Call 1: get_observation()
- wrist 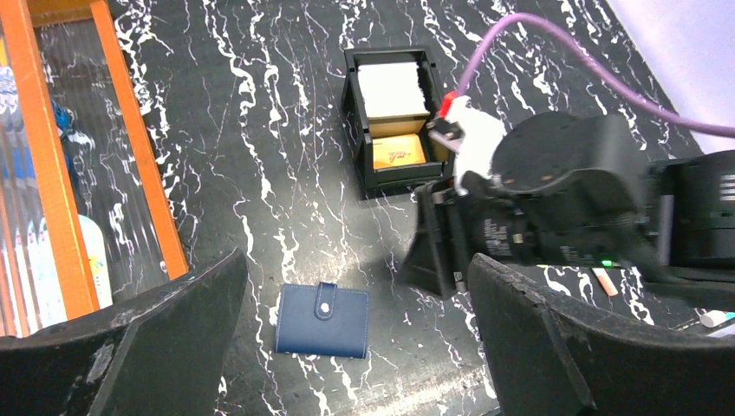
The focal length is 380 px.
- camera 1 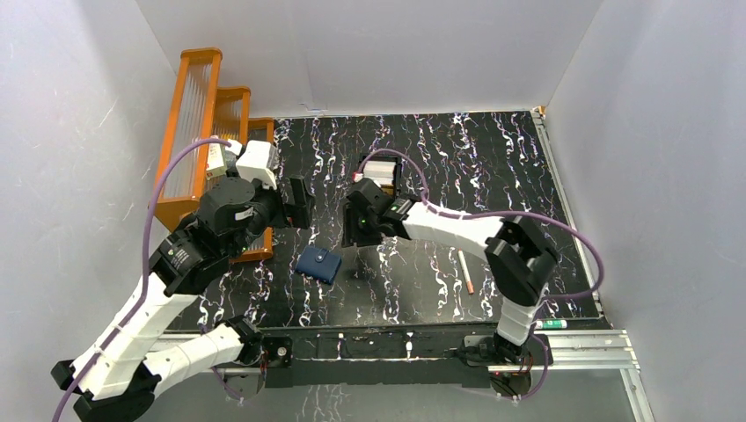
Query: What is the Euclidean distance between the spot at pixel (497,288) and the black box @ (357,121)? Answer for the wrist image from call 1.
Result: 40.6 cm
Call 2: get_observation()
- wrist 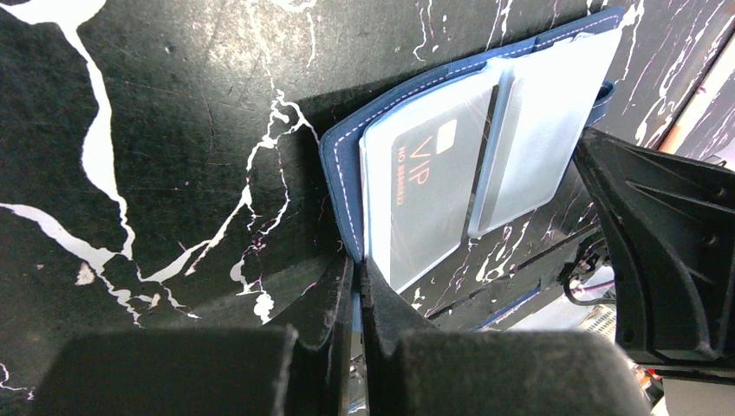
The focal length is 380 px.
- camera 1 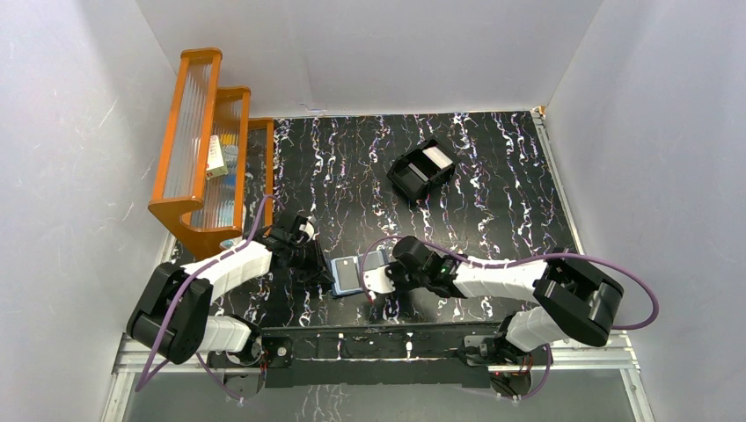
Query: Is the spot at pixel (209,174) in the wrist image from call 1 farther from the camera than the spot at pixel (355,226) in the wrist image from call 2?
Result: Yes
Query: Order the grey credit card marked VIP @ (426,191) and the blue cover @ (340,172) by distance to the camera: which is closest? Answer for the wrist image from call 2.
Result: The blue cover
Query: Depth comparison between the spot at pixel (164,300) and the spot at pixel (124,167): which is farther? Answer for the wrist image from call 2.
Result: The spot at pixel (164,300)
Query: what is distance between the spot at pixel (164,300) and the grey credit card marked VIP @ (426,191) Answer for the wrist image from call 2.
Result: 10.1 cm
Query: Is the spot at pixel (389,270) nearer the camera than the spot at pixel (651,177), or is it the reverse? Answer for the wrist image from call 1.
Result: The spot at pixel (651,177)
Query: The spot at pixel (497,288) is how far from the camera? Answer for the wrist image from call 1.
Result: 11.6 cm
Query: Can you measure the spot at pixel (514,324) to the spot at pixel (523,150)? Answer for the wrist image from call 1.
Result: 14.2 cm
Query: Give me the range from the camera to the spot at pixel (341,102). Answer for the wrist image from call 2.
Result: 11.6 cm
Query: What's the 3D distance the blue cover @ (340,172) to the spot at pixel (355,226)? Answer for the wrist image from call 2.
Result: 2.3 cm
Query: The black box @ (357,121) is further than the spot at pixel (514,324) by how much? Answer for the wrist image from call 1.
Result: 39.0 cm
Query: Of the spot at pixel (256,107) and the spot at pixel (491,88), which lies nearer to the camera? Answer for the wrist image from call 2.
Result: The spot at pixel (256,107)
